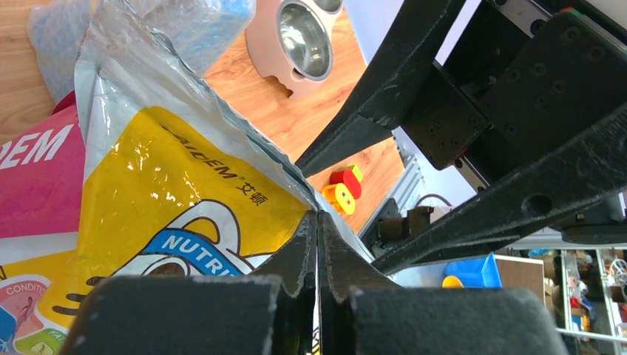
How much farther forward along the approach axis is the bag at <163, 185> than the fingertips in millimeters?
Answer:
13 millimeters in the pointing direction.
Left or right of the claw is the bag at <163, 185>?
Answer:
Easy: left.
